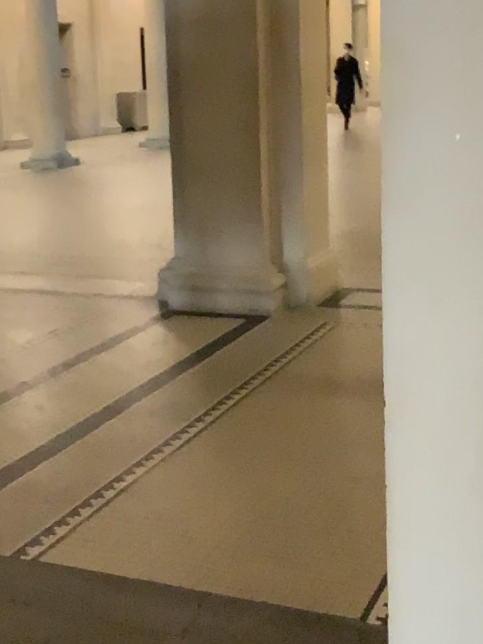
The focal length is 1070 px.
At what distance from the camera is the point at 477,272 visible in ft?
5.14

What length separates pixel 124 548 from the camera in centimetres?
339

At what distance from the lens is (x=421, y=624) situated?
1.71 meters

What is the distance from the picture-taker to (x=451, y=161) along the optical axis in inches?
60.4

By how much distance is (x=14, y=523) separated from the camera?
360 centimetres

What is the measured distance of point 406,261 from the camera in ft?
5.20

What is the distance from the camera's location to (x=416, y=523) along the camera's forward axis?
1.68 metres

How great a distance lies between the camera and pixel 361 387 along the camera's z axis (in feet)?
16.1

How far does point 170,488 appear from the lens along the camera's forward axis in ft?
12.6
